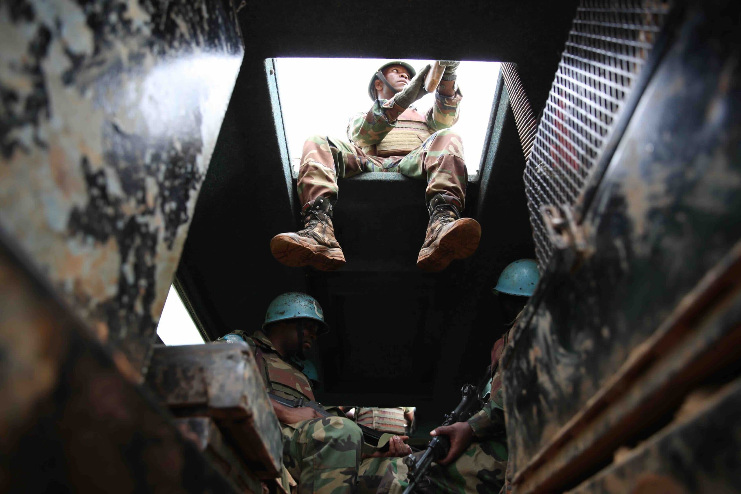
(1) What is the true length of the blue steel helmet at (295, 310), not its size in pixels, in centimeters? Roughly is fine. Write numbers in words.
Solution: Twenty-seven centimetres
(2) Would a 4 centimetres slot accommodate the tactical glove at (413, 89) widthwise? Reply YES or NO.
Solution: NO
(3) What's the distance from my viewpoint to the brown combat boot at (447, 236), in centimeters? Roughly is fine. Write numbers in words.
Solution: Two hundred forty-one centimetres
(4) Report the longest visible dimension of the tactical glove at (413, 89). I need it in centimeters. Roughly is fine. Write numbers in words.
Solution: Twenty-four centimetres
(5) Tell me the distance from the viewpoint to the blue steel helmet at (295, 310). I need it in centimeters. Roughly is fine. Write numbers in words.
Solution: Three hundred sixteen centimetres
